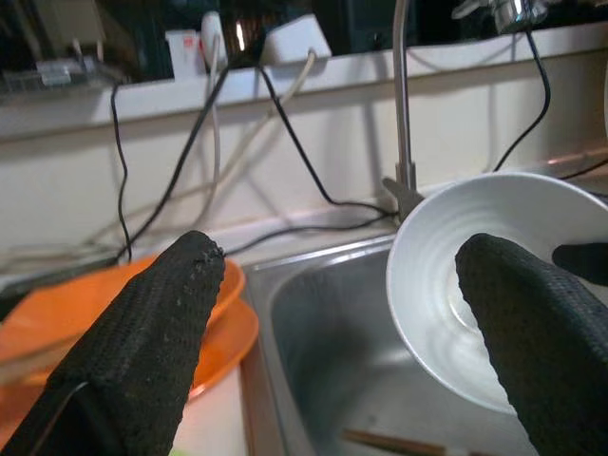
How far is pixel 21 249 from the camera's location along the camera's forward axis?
19.28 inches

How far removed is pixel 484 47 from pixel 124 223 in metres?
0.545

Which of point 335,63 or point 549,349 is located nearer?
point 549,349

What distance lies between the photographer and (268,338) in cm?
34.3

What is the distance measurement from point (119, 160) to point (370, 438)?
453 millimetres

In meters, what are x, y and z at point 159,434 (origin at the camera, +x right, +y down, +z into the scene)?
(-0.026, 0.036, 0.067)

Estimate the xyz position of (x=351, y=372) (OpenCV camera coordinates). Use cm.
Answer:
(5.4, 18.6, 49.3)

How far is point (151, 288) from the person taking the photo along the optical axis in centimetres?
7.2

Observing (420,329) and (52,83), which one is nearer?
(420,329)

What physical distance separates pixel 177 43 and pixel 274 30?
14.1 cm

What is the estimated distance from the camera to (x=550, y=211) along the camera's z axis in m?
0.273

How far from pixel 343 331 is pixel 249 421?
258 millimetres

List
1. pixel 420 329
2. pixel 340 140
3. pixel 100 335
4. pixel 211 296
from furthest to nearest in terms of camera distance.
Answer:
pixel 340 140
pixel 420 329
pixel 211 296
pixel 100 335

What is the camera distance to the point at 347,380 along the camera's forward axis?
487 mm

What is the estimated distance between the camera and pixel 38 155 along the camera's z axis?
1.530 ft

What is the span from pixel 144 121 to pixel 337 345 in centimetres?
37.7

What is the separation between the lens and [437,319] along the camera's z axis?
283 millimetres

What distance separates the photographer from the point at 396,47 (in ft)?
1.567

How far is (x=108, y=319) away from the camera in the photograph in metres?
0.066

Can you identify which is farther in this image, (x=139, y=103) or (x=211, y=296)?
(x=139, y=103)

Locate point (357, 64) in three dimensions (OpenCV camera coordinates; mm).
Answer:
(65, -219, 504)

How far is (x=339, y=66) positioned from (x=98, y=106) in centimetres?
30.1

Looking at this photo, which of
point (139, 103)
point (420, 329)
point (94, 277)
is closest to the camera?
point (420, 329)
